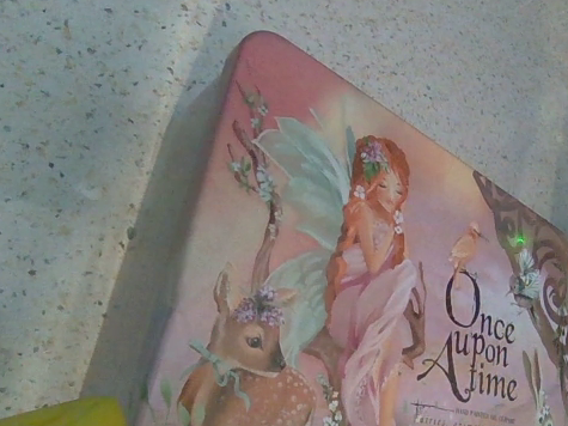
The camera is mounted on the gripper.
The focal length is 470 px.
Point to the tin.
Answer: <370, 265>
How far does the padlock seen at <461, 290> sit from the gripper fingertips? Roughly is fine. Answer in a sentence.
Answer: I don't see the padlock anywhere in the frame.
